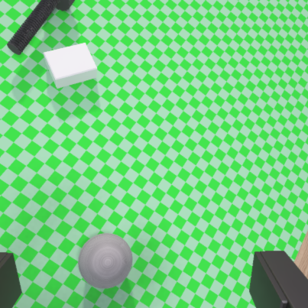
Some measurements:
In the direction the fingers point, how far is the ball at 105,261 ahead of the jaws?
17.5 centimetres
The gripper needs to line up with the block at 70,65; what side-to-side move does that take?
left 11.5 centimetres
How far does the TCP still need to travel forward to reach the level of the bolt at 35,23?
35.1 centimetres
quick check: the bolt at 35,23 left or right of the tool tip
left
